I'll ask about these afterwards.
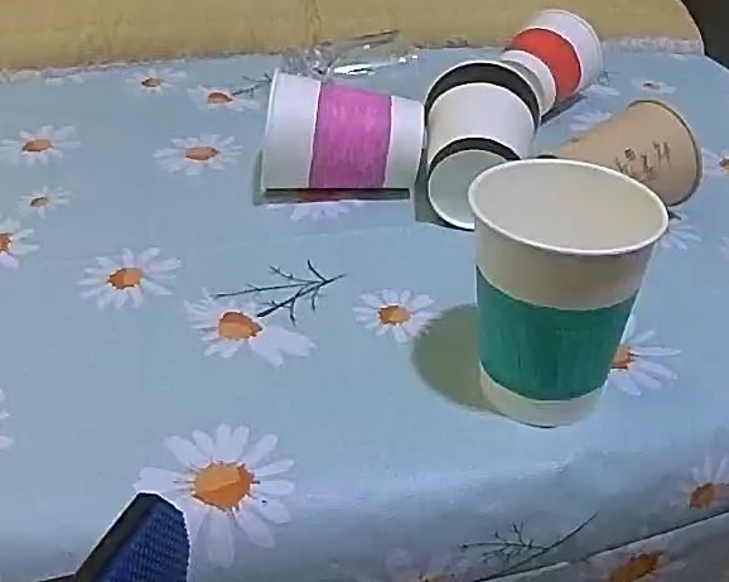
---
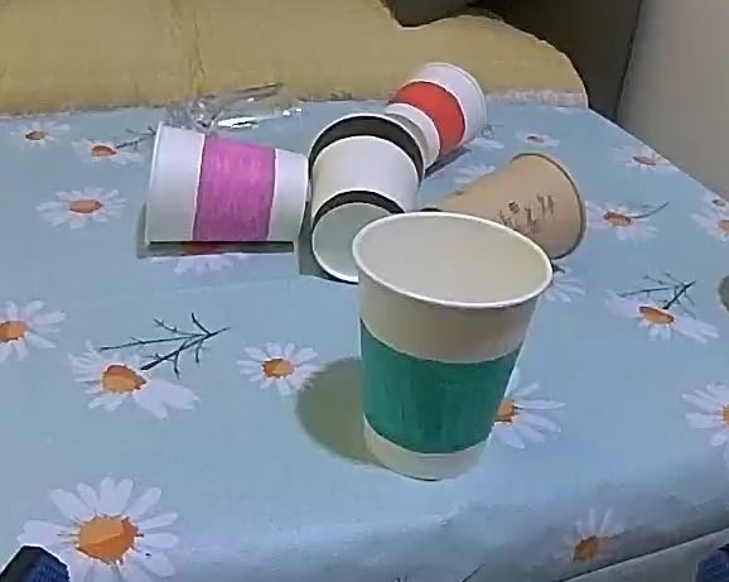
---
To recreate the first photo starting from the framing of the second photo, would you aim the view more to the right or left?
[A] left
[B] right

A

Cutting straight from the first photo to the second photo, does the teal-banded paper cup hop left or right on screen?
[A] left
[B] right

A

